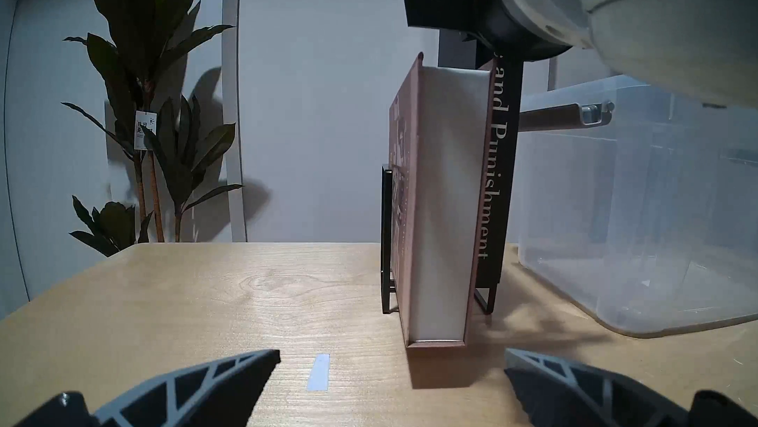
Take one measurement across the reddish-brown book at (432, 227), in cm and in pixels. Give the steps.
True size ≈ 16.4 cm
Opposite edges: (425, 346), (442, 67)
Apparent size = √((442 − 425)² + (346 − 67)²) = 280 px
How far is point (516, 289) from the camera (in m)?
0.41
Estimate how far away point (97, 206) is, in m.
1.35
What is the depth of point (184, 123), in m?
1.08
